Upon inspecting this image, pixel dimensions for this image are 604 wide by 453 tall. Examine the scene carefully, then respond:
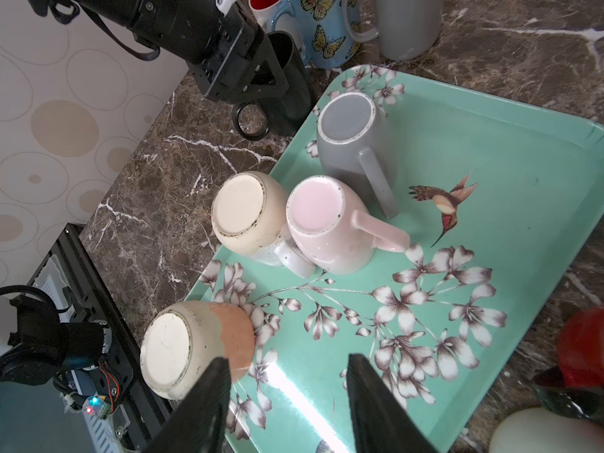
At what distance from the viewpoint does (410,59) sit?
0.349 metres

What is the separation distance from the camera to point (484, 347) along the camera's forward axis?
234 mm

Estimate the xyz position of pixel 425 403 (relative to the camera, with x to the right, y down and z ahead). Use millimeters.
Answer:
(110, 149, 237)

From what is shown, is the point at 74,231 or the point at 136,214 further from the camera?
the point at 74,231

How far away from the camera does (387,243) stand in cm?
23.5

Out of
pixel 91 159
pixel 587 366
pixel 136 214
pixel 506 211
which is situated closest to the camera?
pixel 587 366

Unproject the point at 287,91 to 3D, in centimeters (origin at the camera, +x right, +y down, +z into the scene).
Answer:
(-1.9, -15.9, 31.8)

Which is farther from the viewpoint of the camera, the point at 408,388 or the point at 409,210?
the point at 409,210

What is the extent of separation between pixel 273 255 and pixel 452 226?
18.8cm

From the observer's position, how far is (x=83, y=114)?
1.588ft

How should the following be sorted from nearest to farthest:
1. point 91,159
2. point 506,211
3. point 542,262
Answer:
1. point 542,262
2. point 506,211
3. point 91,159

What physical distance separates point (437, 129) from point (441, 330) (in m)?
0.206

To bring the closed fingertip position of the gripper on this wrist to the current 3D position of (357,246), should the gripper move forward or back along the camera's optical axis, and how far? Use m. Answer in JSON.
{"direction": "forward", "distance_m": 0.140}

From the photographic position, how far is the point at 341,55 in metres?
0.370

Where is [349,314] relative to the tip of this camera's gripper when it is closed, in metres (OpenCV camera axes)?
(0.056, 0.039, 0.185)

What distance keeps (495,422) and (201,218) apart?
40.8cm

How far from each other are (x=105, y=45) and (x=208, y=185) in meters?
0.345

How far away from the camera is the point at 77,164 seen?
512 millimetres

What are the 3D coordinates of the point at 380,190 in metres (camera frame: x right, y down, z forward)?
(0.073, -0.032, 0.243)

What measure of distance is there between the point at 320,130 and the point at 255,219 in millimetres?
99

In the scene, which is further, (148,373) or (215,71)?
(148,373)

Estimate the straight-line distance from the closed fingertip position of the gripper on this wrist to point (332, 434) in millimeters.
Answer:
216

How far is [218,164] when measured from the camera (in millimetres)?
428

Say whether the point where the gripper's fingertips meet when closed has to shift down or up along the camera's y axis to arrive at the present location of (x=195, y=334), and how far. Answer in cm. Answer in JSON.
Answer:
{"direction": "down", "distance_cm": 4.6}

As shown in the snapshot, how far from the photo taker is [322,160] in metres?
0.258

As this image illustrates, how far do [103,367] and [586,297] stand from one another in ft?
1.888

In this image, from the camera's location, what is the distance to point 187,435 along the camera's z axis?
59 mm
